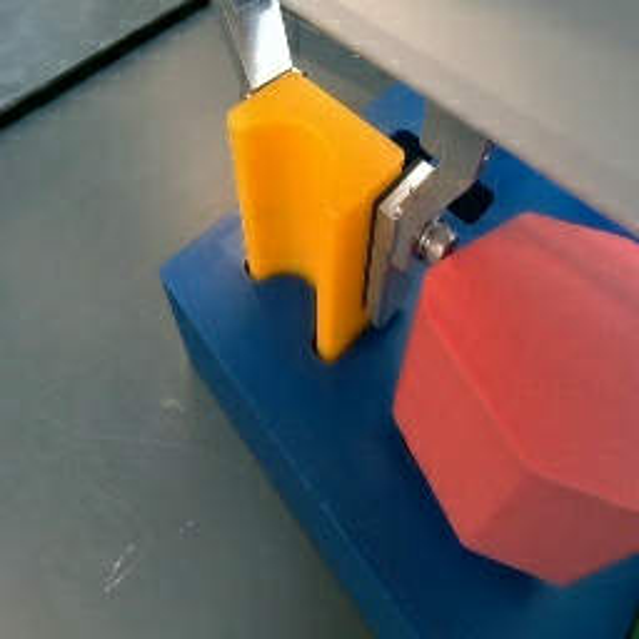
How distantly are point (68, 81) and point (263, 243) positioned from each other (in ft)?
0.924

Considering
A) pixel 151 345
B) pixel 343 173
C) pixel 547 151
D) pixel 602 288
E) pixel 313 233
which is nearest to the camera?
pixel 547 151

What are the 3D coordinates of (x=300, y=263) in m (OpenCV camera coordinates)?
(-0.004, -0.016, 0.152)

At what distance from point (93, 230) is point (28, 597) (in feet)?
0.509

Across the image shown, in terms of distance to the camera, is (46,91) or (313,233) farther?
(46,91)

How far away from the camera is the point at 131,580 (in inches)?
6.01

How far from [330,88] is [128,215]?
17.2cm

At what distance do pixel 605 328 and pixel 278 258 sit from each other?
0.343 ft

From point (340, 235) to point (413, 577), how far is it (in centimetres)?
7.3

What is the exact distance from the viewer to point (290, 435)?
126 mm

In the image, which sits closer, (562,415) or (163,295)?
(562,415)

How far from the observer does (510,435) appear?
2.86 inches

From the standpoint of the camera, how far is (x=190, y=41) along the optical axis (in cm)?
34.8

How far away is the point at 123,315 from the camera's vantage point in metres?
0.211

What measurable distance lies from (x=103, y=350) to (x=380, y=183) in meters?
0.164

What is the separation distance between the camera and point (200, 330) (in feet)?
0.469

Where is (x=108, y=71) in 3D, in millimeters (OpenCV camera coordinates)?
(-173, -158, 327)

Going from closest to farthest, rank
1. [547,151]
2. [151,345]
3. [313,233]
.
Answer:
[547,151] < [313,233] < [151,345]

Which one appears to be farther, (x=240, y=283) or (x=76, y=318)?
(x=76, y=318)

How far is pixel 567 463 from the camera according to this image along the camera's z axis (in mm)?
70

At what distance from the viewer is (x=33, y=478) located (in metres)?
0.172

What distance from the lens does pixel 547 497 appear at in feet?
0.240

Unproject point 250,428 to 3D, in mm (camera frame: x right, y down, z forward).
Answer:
(-23, 31, 147)
